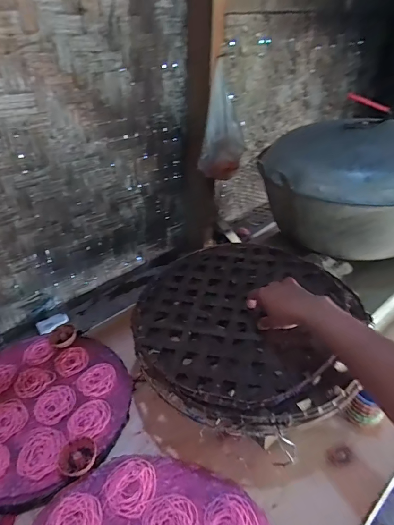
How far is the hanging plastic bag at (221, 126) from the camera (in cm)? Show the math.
Opposite edges: (221, 58), (202, 172)
Real span ≈ 32.5 cm
Span in pixels = √((221 - 202)² + (172 - 58)²) = 116 px
Focal length ≈ 350 px
Depth = focal length × real span / span in pixels = 350 × 32.5 / 116 = 98.1 cm
